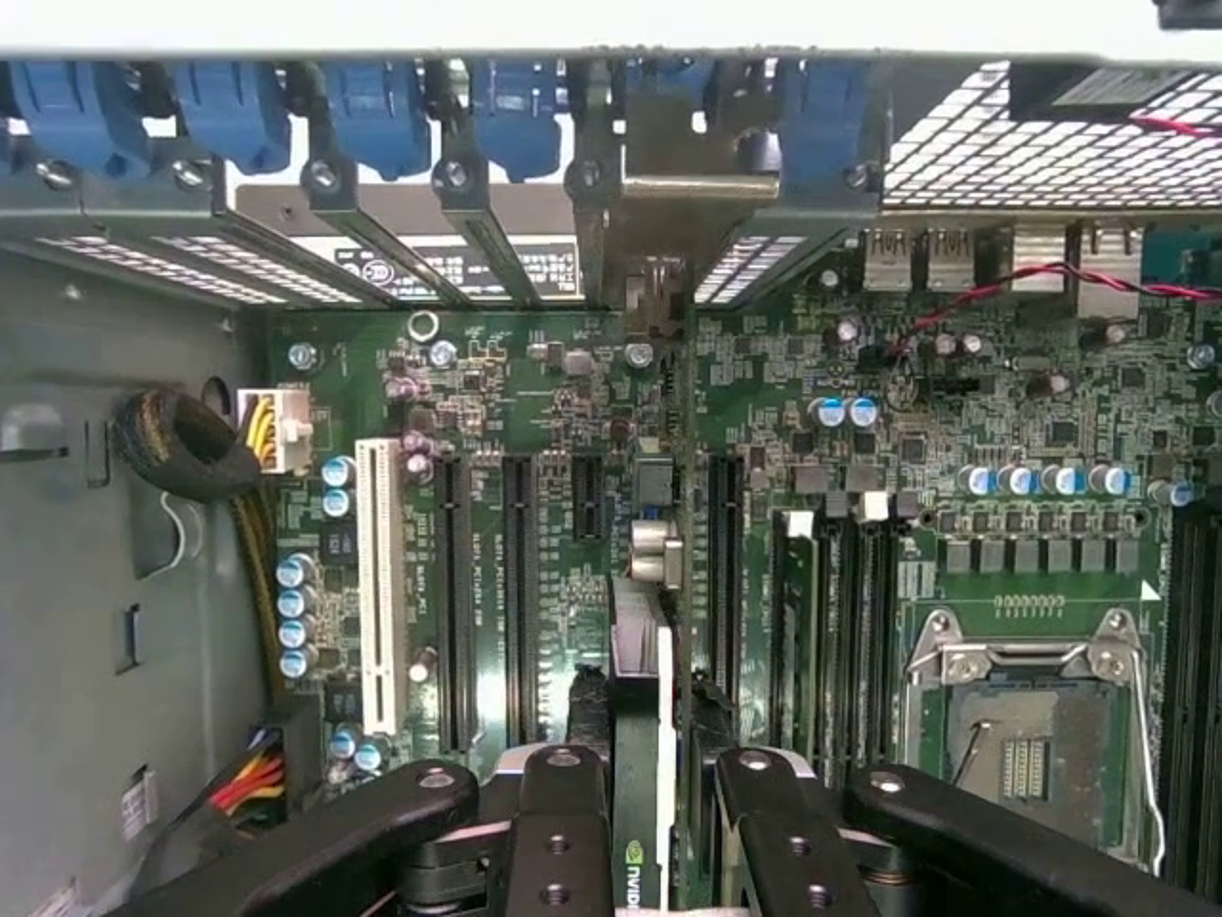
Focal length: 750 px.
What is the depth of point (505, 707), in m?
0.231
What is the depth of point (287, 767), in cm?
21.0
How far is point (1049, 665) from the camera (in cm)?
23.1
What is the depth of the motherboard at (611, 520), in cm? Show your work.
Real size: about 27.6 cm
Edge pixels: (280, 490), (1172, 572)
Size in pixels = sqrt((1172 - 280)^2 + (572 - 490)^2) = 896 px
Distance = focal length * real size / size in pixels = 750 * 27.6 / 896 = 23.1 cm
